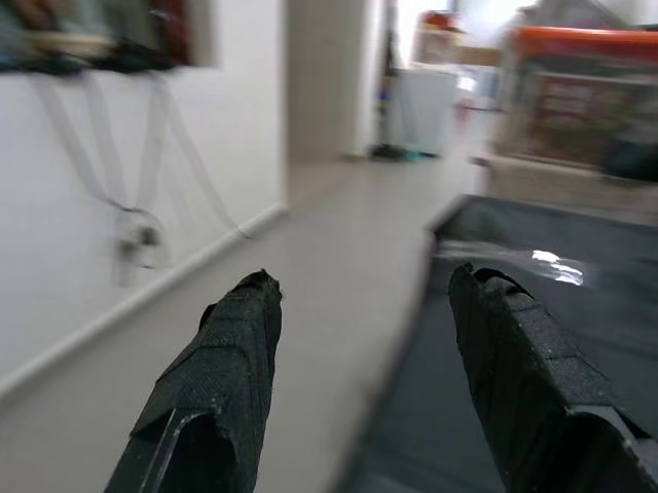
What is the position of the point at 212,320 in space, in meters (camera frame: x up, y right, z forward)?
(-0.015, -0.023, 0.079)

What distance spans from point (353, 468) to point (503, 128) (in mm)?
918

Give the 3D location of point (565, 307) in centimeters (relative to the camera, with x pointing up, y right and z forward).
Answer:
(-6.6, 24.0, 43.0)

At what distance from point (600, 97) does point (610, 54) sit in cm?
8.1

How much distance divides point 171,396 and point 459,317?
67 millimetres

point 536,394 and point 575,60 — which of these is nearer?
point 536,394

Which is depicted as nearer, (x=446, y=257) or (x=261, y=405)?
(x=261, y=405)

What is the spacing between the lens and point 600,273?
50.1 centimetres

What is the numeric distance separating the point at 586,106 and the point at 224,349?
104.8 centimetres

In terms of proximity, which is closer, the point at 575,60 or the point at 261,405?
the point at 261,405

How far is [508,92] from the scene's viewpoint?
95.1 centimetres

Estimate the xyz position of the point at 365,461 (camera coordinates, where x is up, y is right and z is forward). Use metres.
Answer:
(-0.139, 0.021, 0.266)

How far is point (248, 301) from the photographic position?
86mm

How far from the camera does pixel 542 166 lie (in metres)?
0.955

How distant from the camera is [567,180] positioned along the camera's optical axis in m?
0.939

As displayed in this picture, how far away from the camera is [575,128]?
920 millimetres

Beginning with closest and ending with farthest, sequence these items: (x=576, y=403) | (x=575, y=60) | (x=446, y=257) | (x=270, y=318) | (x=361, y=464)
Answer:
1. (x=576, y=403)
2. (x=270, y=318)
3. (x=361, y=464)
4. (x=446, y=257)
5. (x=575, y=60)

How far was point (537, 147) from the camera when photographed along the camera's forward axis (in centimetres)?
96.3

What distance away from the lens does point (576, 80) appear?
35.00 inches

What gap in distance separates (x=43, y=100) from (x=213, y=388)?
3.888 feet

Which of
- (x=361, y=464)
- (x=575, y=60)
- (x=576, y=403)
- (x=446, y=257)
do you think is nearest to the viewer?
(x=576, y=403)

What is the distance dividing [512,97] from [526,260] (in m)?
0.580

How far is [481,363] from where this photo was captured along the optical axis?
8.5cm
